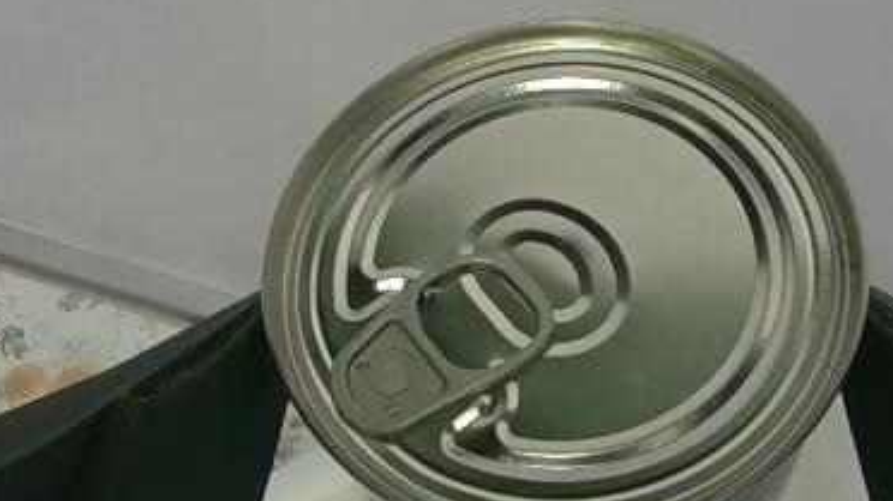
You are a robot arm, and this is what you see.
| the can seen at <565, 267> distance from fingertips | 0.025 meters |
